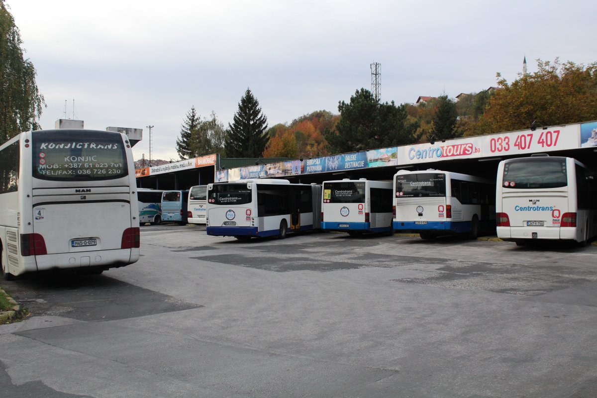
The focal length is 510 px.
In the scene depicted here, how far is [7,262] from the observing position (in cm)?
1097

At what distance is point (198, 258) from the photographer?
16422 mm

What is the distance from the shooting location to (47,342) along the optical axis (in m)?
6.47

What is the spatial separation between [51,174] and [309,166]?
22.0 meters

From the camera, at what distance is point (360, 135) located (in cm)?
5419

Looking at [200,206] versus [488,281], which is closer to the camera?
[488,281]

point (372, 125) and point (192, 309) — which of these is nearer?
point (192, 309)

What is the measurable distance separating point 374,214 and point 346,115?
33414 mm

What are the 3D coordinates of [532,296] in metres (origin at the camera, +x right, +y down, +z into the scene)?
(4.15, 1.73, 8.99)

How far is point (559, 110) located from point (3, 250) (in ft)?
133

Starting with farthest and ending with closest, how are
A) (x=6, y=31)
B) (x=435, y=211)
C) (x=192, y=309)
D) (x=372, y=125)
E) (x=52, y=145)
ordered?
(x=372, y=125) > (x=6, y=31) > (x=435, y=211) > (x=52, y=145) > (x=192, y=309)

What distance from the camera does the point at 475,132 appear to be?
4759cm

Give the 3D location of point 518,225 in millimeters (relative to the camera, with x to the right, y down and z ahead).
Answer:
(7122, 863, 16406)

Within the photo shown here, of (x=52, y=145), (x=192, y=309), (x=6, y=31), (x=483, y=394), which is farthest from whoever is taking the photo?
(x=6, y=31)

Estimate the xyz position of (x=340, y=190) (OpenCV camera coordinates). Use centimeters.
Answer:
(197, -41, 2394)

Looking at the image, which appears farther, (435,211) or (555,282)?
(435,211)

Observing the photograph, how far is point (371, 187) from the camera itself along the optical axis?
23.7 m

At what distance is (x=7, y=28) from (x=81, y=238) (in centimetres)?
2182

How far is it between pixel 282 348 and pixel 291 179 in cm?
3181

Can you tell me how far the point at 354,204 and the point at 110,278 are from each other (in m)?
13.6

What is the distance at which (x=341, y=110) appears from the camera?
188 ft

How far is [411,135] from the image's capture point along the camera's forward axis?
179 ft

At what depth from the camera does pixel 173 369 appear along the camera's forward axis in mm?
5250
